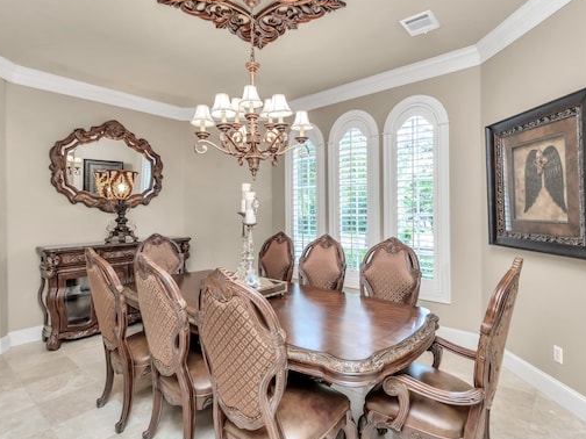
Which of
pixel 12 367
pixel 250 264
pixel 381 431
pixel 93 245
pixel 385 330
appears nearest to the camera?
pixel 385 330

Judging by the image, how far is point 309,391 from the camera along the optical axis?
1.72m

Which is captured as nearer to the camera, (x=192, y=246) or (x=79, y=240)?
(x=79, y=240)

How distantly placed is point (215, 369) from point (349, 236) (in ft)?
9.65

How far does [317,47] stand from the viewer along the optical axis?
3130 mm

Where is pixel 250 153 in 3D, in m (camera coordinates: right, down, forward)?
(-0.31, -0.49, 2.61)

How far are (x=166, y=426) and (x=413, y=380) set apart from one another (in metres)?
1.64

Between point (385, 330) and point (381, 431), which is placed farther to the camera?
point (381, 431)

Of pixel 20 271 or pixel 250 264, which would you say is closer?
pixel 250 264

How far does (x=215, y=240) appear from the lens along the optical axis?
208 inches

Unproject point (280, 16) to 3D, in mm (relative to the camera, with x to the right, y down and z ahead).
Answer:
(-87, -1491, 2548)

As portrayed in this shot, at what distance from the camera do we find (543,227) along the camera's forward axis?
250 centimetres

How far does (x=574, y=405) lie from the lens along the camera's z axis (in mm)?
2304

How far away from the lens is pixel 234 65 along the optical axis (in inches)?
140

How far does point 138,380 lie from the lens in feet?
9.72

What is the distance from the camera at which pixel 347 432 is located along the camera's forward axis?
1651 mm

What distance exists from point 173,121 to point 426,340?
447 centimetres

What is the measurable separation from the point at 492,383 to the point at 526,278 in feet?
5.27

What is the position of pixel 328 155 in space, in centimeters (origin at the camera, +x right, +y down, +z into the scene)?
(46, -83, 446)

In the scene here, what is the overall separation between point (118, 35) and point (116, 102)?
1671 mm

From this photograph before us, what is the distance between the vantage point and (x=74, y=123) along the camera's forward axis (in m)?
4.11

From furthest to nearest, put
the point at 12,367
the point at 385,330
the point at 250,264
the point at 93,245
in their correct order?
the point at 93,245
the point at 12,367
the point at 250,264
the point at 385,330

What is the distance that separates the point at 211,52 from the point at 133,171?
2.03 meters
